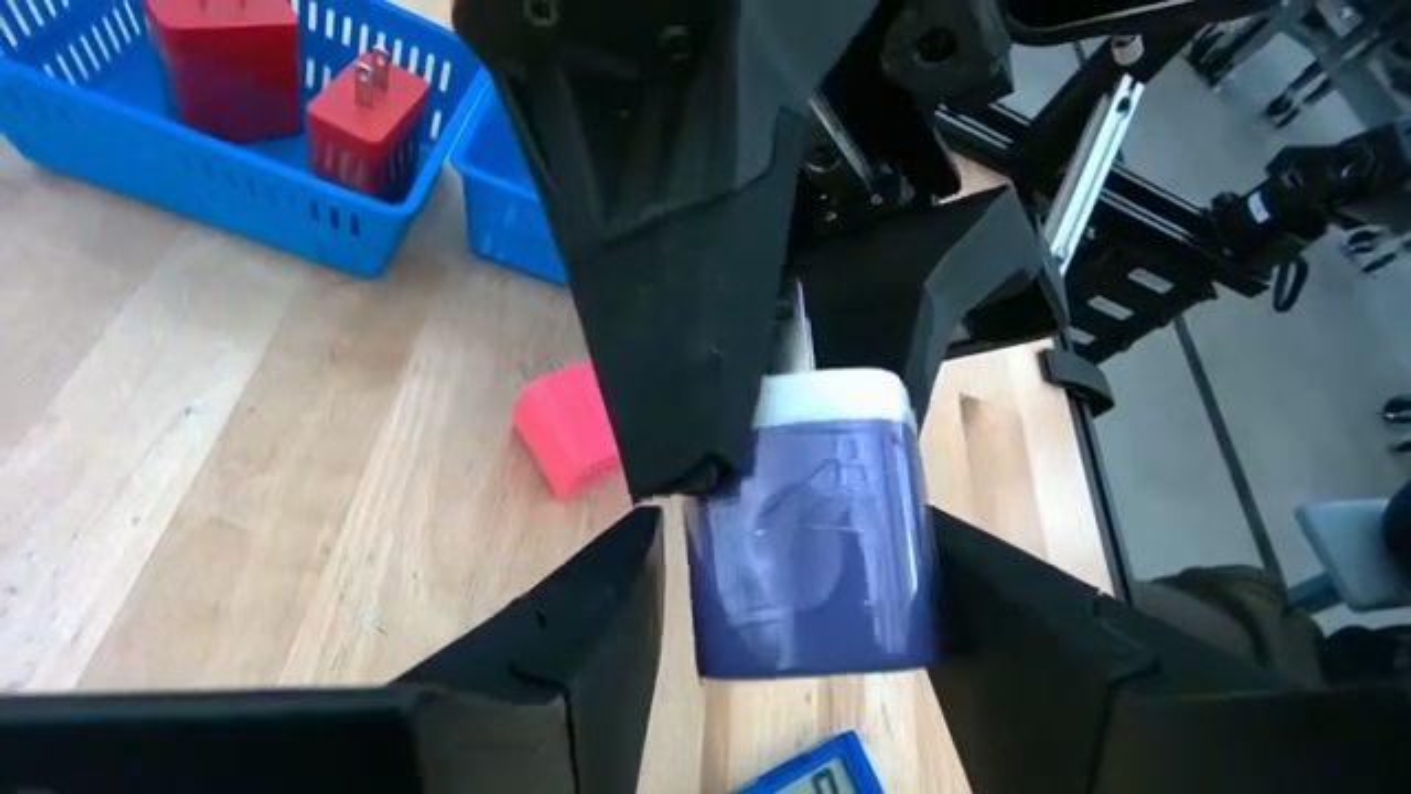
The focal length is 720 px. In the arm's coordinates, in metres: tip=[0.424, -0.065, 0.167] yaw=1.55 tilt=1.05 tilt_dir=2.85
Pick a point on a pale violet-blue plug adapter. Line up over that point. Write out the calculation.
Pale violet-blue plug adapter: at (805, 541)
Where the gripper would land: (527, 741)
Gap right in the picture ≈ -0.009 m (measured parallel to the ground, though from here the point appears right of the landing spot)
Gap up in the picture ≈ -0.013 m (measured parallel to the ground, though from here the point appears above the landing spot)
Picture right, in the arm's axes = (cos(yaw), sin(yaw)) = (cos(1.55), sin(1.55)) = (0.021, 1.000)
Picture up, in the arm's axes = (-sin(yaw), cos(yaw)) = (-1.000, 0.021)
Move = gap right × picture right + gap up × picture up = -0.009 × (0.021, 1.000) + (-0.013) × (-1.000, 0.021) = (0.013, -0.009) m
Target = tip + move = (0.424, -0.065) + (0.013, -0.009) = (0.437, -0.074) m
Length of the move = √(0.013² + (-0.009)²) = 0.016 m
Lined up already (within 0.02 m)? 0.016 < 0.02, so yes
